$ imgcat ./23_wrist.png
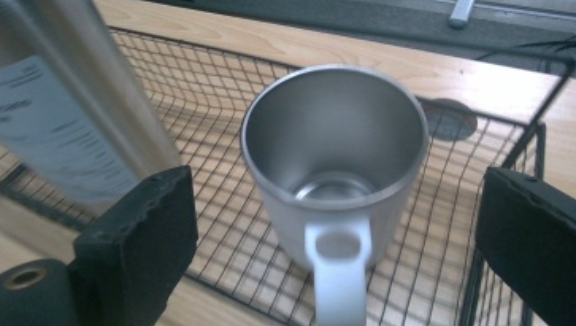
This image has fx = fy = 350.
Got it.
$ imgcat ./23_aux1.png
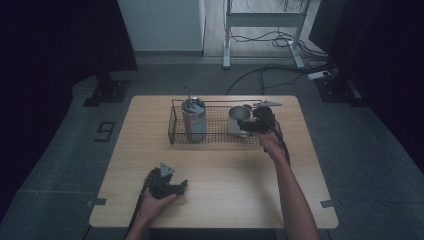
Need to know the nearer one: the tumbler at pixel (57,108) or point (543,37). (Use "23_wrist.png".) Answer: Going with the tumbler at pixel (57,108).
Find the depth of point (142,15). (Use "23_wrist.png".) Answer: It's roughly 453 mm from the lens.
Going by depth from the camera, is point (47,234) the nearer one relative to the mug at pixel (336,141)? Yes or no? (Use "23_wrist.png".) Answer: no
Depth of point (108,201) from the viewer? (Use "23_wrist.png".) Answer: Somewhere near 243 mm.
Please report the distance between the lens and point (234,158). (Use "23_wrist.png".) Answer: 290 mm, roughly.
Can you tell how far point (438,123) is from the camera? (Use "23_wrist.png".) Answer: Point (438,123) sits about 282 mm away.
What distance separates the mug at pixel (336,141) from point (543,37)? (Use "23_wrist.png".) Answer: Looks like 1506 mm.
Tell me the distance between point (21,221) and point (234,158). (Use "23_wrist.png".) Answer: 173 mm
